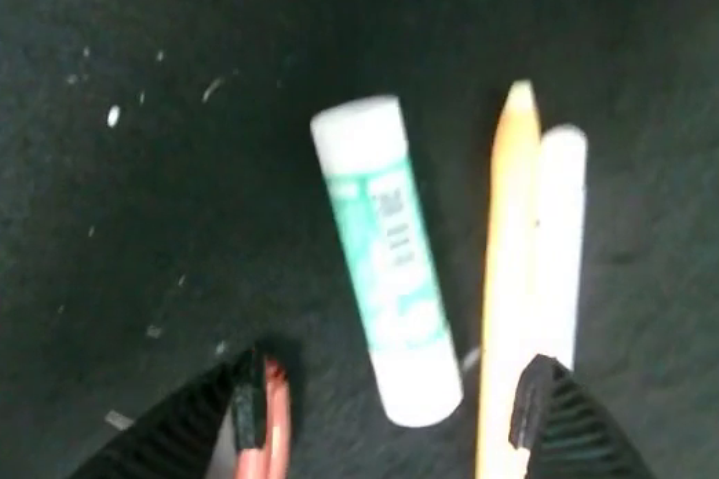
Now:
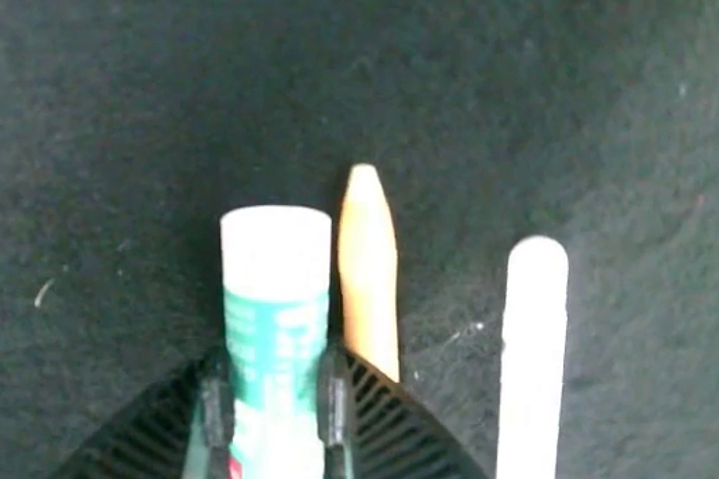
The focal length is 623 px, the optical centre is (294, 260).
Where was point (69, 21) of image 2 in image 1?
out of view
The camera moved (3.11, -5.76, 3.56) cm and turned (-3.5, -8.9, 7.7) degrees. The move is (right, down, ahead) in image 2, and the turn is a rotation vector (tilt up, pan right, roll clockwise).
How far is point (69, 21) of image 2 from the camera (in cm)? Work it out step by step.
Same point in image 1: out of view, so can't triangulate
Depth ≈ 11.7 cm
